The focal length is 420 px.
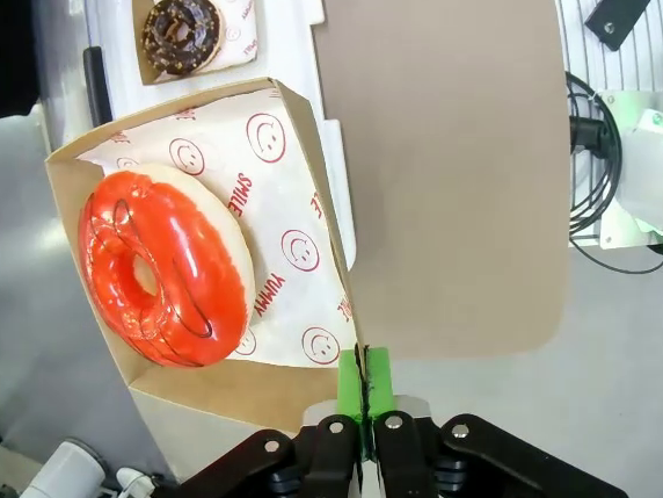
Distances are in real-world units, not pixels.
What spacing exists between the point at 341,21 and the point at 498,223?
0.901ft

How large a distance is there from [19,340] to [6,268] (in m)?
0.52

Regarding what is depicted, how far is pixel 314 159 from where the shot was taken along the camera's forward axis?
136 mm

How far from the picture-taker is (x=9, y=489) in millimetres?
3225

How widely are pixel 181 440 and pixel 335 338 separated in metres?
2.28

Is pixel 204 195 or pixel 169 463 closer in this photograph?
pixel 204 195

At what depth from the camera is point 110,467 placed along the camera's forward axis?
2344mm

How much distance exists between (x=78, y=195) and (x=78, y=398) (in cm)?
256.5

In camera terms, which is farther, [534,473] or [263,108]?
[263,108]

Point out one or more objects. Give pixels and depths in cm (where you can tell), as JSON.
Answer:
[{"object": "cardboard box", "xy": [206, 394]}, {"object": "red-glazed donut", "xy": [164, 267], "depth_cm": 14.2}]

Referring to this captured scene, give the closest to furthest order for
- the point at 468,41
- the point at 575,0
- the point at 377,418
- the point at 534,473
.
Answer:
the point at 534,473 → the point at 377,418 → the point at 468,41 → the point at 575,0

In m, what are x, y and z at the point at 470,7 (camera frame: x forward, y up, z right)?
(0.362, 0.244, 0.141)

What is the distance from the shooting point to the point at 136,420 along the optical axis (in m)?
2.06

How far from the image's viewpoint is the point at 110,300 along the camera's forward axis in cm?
16.2

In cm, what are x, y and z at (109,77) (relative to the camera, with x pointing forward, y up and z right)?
(44.4, 21.5, -27.6)

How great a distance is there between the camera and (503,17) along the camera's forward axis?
360mm

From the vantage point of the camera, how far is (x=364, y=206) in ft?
1.51

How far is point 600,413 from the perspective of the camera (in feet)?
3.71
